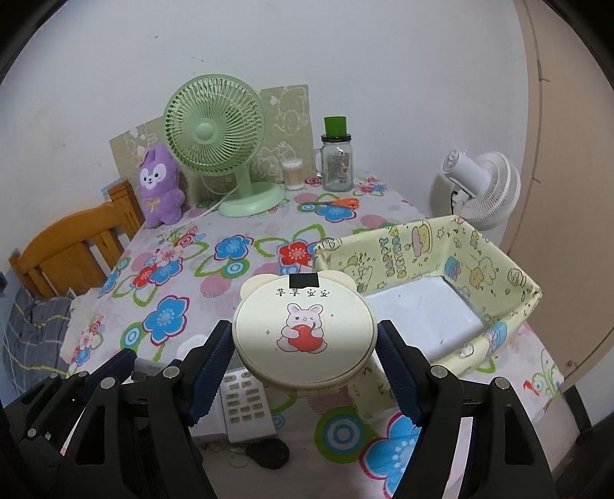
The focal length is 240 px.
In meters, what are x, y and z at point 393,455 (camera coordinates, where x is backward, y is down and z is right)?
(-0.144, 0.167, 0.077)

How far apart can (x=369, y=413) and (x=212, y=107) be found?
1.568 feet

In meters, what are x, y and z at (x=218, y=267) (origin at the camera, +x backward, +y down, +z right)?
(-0.377, 0.008, -0.144)

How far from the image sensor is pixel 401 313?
0.26 meters

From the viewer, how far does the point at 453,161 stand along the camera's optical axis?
0.56 meters

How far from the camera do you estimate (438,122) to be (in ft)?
1.98

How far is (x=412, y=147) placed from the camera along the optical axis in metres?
0.65

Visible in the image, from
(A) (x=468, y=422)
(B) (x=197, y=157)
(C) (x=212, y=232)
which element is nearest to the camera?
(A) (x=468, y=422)

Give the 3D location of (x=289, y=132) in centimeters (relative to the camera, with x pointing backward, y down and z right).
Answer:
(-57.6, -35.8, -4.1)

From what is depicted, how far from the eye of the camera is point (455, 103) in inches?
22.04

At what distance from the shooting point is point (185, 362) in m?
0.08

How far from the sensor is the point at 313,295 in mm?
129

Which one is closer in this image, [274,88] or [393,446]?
[393,446]

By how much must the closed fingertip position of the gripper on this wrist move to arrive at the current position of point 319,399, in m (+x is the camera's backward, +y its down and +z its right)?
(-0.071, 0.094, 0.013)

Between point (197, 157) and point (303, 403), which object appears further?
point (197, 157)

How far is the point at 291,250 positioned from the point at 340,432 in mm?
285

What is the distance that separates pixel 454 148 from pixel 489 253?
71.1 centimetres

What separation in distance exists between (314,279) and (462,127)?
905 millimetres

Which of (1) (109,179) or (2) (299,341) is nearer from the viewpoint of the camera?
(2) (299,341)

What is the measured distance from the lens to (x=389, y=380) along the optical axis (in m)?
0.09

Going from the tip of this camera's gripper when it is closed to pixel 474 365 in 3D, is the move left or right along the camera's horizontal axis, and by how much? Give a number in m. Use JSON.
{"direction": "right", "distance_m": 0.115}

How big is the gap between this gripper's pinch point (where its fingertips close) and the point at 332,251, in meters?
0.11

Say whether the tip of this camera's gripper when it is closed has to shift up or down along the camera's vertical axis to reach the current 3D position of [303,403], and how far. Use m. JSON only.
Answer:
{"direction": "down", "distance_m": 0.098}

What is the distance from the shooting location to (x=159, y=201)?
50.3 cm

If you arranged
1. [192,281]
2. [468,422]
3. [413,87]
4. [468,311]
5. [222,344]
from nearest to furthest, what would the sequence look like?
[222,344] → [468,422] → [468,311] → [192,281] → [413,87]

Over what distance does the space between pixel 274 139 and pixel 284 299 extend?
58.3 cm

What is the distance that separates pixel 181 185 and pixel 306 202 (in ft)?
1.24
